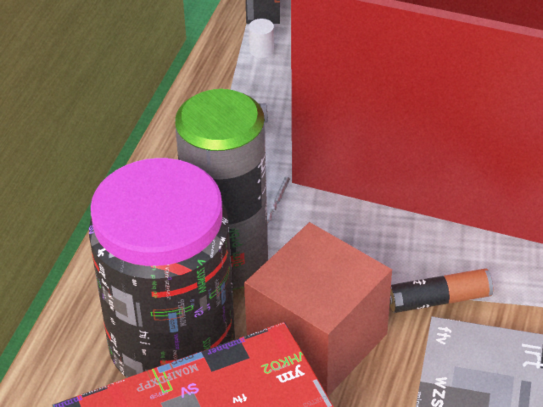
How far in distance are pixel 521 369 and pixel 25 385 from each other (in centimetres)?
30.2

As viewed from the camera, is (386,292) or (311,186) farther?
(311,186)

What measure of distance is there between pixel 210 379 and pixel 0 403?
15.9 centimetres

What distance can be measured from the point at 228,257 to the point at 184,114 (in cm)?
8.9

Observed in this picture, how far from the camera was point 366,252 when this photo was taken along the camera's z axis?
0.88 m

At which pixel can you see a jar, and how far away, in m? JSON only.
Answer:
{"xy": [161, 263], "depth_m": 0.714}

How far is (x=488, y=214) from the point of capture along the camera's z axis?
0.88m

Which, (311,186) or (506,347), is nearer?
(506,347)

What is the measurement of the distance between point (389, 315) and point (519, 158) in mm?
130

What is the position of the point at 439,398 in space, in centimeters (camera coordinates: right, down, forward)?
(10.0, 11.6, 77.9)

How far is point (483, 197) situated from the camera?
86.7 cm

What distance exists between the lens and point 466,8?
1.05 metres

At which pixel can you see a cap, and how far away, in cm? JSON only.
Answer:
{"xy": [261, 38], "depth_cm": 100.2}

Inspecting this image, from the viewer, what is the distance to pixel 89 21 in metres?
1.70

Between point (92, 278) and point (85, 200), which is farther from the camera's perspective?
point (85, 200)

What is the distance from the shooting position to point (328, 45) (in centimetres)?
82.1

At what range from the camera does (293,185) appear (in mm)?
919

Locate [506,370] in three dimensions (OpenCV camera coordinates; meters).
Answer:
(0.142, 0.101, 0.793)

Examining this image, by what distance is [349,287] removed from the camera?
0.77 meters
